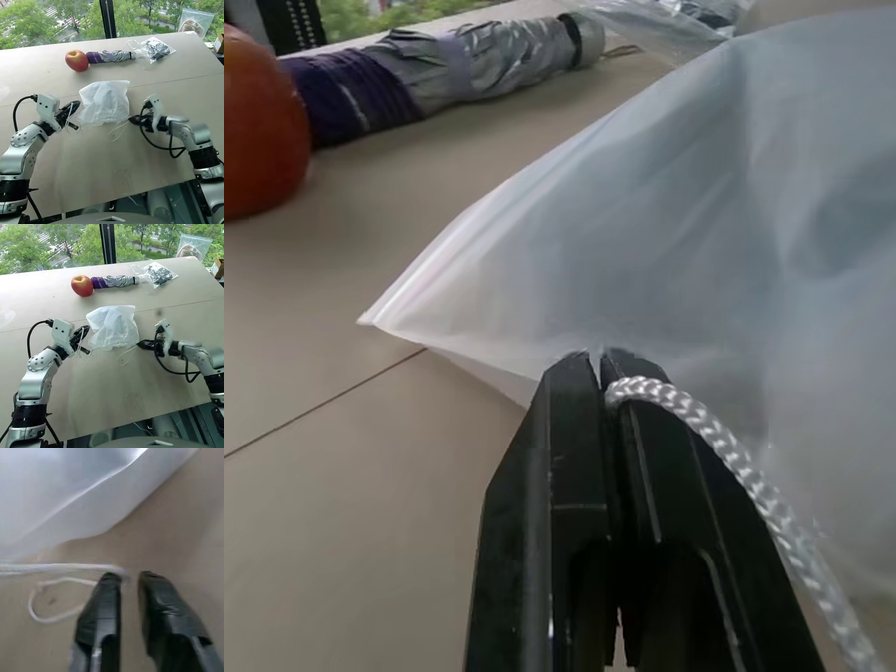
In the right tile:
Would point (724, 34) be farther from the viewpoint than point (392, 294)? Reply YES or NO.
YES.

Can you tell how far point (656, 123) is from the camera in mm?
Roughly 153 millimeters.

Point (665, 451) is it farther from camera than point (315, 203)? Reply YES or NO.
NO.

How far are point (656, 123) and point (724, 34) from each other in mm?
Roughly 293 millimeters.

Guess how far point (691, 76) is from the lens. Give it in mm.
Roughly 158 millimeters.

